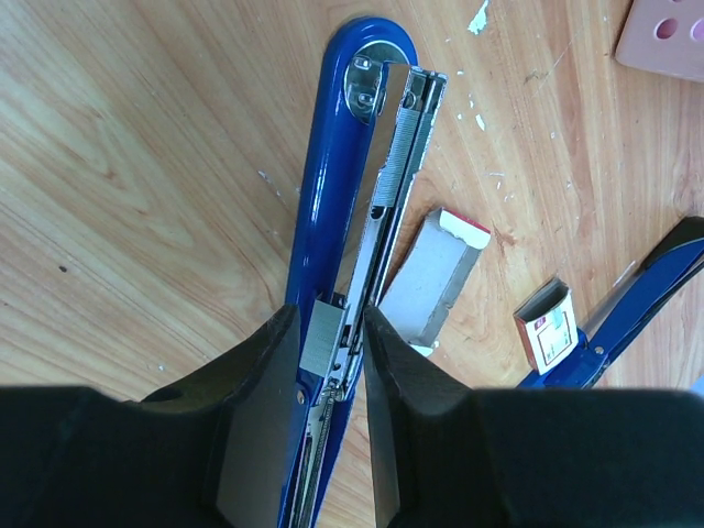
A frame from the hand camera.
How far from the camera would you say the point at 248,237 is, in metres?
Depth: 0.163 m.

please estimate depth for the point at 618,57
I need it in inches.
Its depth is about 8.4 in.

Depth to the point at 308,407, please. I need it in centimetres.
I'd estimate 17.8 cm.

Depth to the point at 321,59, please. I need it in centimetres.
Close to 14.8 cm.

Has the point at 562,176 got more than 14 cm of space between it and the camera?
yep

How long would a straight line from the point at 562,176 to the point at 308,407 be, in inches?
That's roughly 7.4 in.

